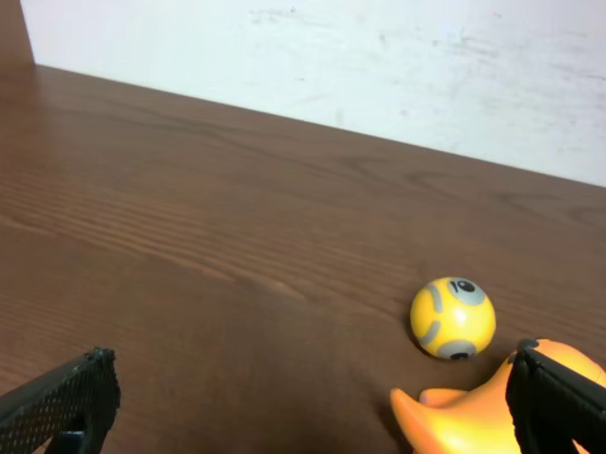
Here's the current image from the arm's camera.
Operator: Can you tell me whether the spot at pixel column 70, row 368 or the spot at pixel column 186, row 293 is closer to the camera?
Robot: The spot at pixel column 70, row 368.
Operator: The spot at pixel column 585, row 404 is how far from the camera? (in centimetres)
Robot: 6.9 centimetres.
Operator: What is the depth value of the spot at pixel column 125, row 434? (in centimetres)
Robot: 23.1 centimetres.
Operator: Work out how far the spot at pixel column 11, row 124 is from the camera's viewpoint. (in centimetres)
Robot: 50.2 centimetres.
